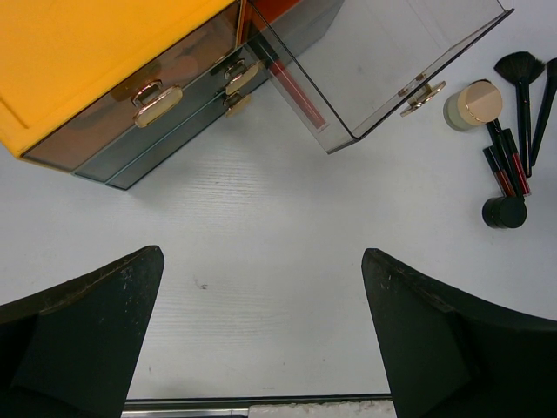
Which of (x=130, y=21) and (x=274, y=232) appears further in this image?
(x=274, y=232)

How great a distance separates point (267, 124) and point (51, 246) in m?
0.300

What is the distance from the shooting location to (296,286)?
442mm

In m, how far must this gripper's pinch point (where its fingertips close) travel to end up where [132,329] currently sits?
0.059

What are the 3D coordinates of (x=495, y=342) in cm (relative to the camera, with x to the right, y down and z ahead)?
(4.0, 2.3, 6.0)

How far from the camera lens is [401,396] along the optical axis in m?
0.105

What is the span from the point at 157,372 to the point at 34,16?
0.376m

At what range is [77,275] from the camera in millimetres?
400

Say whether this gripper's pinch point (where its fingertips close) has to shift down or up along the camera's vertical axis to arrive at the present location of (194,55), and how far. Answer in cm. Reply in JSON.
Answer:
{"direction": "up", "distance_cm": 12.5}

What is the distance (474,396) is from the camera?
0.068 metres

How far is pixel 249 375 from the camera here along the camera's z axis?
1.405ft

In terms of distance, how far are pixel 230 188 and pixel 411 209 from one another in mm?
250

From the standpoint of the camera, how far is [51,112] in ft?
0.608

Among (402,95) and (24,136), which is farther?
(402,95)

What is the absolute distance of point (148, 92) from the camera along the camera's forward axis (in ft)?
0.726

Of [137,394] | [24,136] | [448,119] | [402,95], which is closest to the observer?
[24,136]

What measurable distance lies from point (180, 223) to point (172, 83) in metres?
0.211

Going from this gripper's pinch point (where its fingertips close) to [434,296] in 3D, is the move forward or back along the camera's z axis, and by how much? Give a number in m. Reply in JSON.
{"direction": "back", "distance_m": 0.060}

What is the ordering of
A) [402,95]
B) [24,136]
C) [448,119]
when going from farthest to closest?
[448,119] → [402,95] → [24,136]

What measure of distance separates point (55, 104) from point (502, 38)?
1.959 feet

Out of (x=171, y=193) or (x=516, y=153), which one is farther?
(x=516, y=153)

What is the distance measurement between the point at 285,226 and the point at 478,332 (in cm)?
37.8

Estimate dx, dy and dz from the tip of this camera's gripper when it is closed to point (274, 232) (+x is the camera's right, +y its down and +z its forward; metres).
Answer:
(0.005, 0.006, 0.290)

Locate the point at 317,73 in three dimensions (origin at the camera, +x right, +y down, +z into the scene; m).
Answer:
(0.057, -0.189, 0.456)

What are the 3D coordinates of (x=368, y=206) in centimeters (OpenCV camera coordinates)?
(12.7, -1.1, 46.1)

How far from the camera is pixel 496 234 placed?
1.611 ft

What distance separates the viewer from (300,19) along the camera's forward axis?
1.073ft
